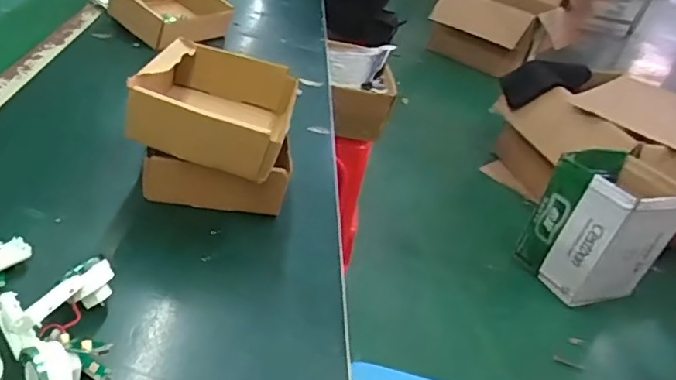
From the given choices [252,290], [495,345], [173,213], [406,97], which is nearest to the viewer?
[252,290]

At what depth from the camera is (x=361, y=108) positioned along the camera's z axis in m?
1.351

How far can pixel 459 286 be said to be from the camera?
1.760m

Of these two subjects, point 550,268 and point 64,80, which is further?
point 550,268

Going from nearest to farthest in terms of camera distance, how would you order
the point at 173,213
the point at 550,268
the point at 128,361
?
the point at 128,361 → the point at 173,213 → the point at 550,268

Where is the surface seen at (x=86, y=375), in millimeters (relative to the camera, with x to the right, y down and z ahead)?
(-164, 122, 339)

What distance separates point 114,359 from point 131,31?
58.4cm

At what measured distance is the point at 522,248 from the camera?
1929 mm

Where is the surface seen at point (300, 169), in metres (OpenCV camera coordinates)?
(-0.047, -0.023, 0.628)

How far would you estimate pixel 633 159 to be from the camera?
1869 millimetres

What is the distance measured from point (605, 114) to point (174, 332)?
2.030 meters

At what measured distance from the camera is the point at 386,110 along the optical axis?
1.344m

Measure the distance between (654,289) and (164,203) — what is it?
6.080 ft

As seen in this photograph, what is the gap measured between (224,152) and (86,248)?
0.145 m

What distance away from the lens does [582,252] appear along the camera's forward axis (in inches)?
69.57

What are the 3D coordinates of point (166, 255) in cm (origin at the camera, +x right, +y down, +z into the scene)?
(-15.0, 5.7, 46.1)

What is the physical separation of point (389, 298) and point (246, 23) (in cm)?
95.3

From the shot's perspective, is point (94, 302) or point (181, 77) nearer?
point (94, 302)

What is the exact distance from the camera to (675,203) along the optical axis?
5.647 ft

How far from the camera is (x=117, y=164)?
0.541 metres

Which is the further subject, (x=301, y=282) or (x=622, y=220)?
(x=622, y=220)

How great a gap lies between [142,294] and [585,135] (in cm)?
193.4

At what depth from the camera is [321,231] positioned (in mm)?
558
